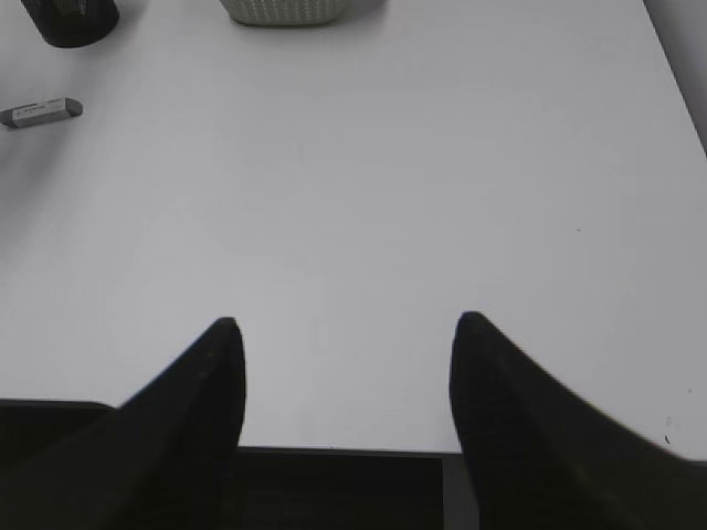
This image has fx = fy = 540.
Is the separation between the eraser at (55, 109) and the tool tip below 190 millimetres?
No.

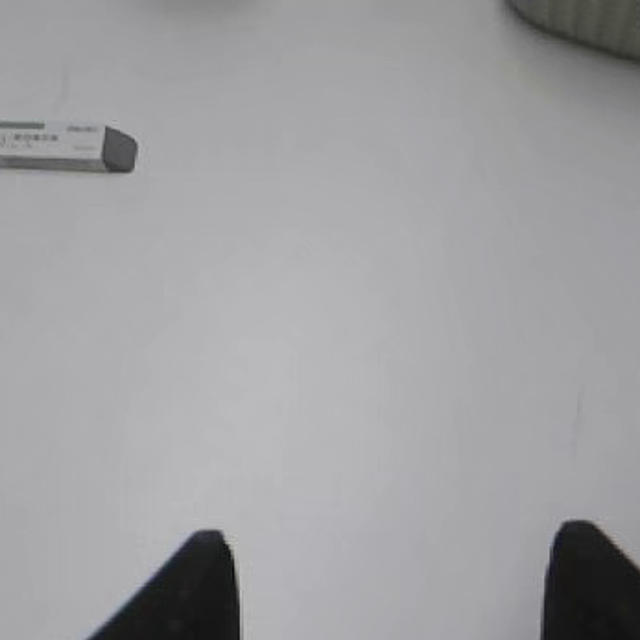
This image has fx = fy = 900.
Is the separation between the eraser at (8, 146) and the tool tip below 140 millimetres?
No.

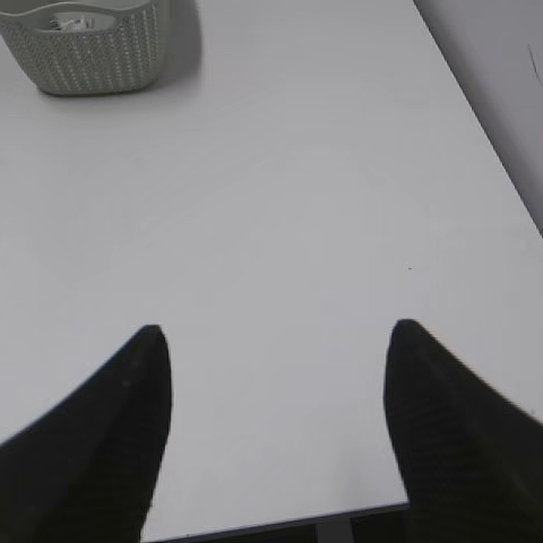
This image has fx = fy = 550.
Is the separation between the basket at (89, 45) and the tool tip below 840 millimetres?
Yes.

